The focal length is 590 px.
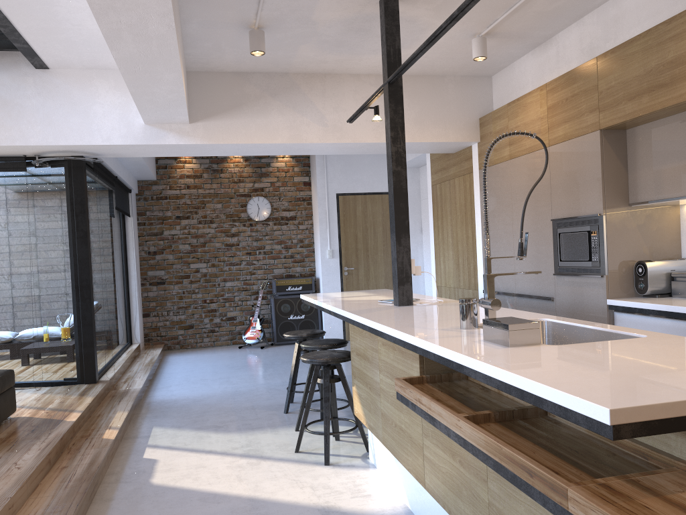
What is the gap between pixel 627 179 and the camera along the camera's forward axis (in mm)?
3975

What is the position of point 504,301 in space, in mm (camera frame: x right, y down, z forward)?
(1449, 311, 5320)

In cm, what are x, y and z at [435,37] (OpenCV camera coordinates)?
(47, -115, 298)

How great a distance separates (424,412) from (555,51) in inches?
143

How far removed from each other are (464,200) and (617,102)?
7.77ft

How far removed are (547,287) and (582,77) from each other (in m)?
1.56

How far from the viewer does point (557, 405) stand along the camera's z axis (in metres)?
1.44

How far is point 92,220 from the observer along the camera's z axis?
579cm

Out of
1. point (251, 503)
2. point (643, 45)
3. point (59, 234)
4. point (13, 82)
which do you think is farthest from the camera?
point (59, 234)

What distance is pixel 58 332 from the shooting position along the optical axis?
17.7ft

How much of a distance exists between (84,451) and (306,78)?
3.46m

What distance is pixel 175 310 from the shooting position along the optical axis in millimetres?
8490

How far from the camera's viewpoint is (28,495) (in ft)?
9.90

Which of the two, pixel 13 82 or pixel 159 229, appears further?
pixel 159 229

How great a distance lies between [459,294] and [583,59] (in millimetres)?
2730

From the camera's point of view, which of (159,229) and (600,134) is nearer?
(600,134)

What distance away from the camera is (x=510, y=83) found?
5.32 meters

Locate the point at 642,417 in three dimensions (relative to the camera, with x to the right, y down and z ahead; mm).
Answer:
(633, 318, 1255)

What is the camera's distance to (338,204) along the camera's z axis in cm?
853

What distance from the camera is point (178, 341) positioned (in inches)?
335

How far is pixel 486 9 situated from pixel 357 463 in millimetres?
3096

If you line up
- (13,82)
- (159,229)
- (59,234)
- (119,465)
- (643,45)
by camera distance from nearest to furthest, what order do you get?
(643,45) < (119,465) < (13,82) < (59,234) < (159,229)

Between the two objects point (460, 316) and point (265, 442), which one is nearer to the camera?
point (460, 316)
